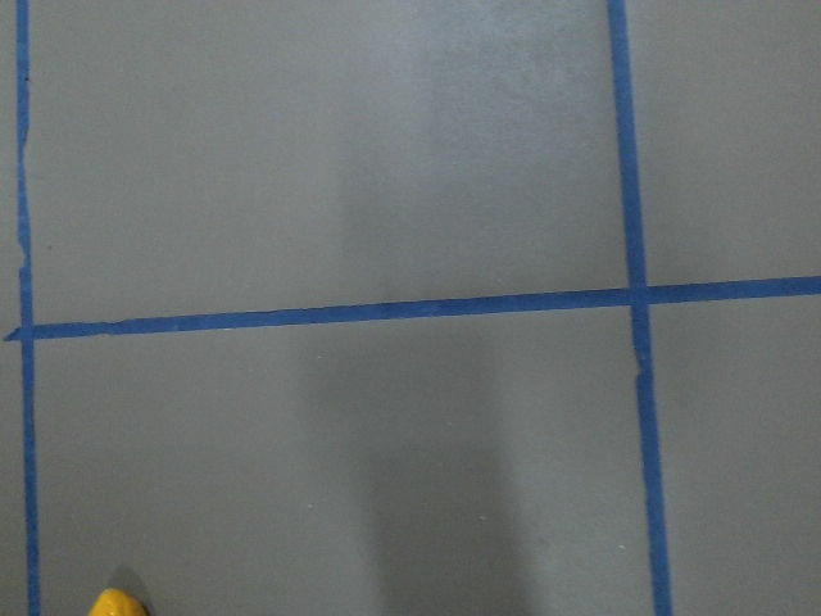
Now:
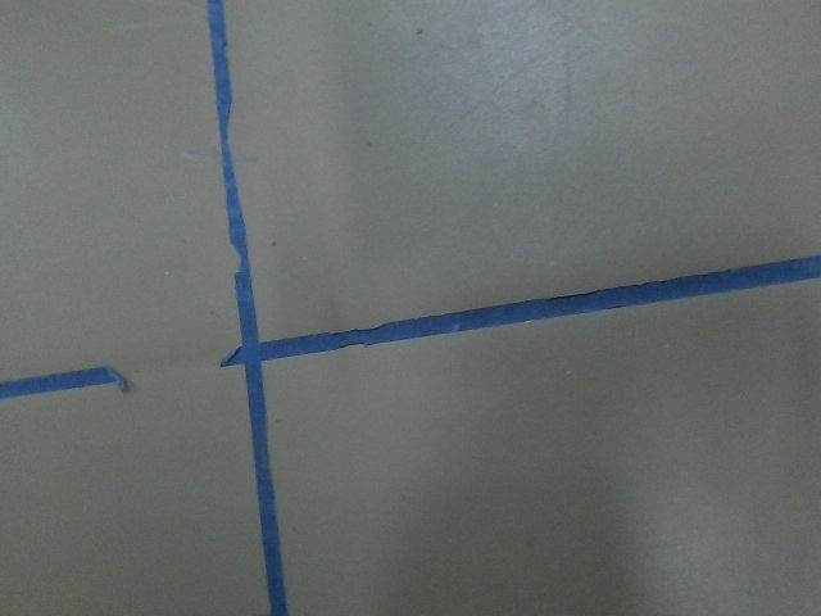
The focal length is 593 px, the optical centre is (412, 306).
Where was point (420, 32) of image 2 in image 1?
[173, 89]
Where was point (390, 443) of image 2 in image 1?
[122, 412]
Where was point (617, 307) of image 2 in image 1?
[291, 324]
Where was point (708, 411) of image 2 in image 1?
[344, 408]
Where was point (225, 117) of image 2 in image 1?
[22, 140]
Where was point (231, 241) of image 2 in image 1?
[19, 242]
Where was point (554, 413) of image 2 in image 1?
[239, 400]
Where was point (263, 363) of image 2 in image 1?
[35, 341]
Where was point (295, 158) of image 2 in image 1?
[72, 180]
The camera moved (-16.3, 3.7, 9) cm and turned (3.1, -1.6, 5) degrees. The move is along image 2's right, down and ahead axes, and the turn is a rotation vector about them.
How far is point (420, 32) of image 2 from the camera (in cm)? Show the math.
In image 1: (173, 89)
Lens distortion: small
Without the rotation = (173, 89) rotated by (-3.1, 1.6, -5) degrees = (180, 147)
Shift in x = 180 - 420 = -240 px
Pixels from centre = 180 - 412 = -232 px
Depth = (focal length * move right - pixels from centre * move ahead) / shift = (593 * (-16.3) - (-232) * 9) / (-240) = (-9665.9 - (-2088)) / (-240) = -7577.9 / (-240) = 31.6 cm
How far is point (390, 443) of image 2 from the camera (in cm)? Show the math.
In image 1: (122, 412)
Lens distortion: small
Without the rotation = (122, 412) rotated by (-3.1, 1.6, -5) degrees = (150, 468)
Shift in x = 150 - 390 = -240 px
Pixels from centre = 150 - 412 = -262 px
Depth = (focal length * move right - pixels from centre * move ahead) / shift = (593 * (-16.3) - (-262) * 9) / (-240) = (-9665.9 - (-2358)) / (-240) = -7307.9 / (-240) = 30.4 cm
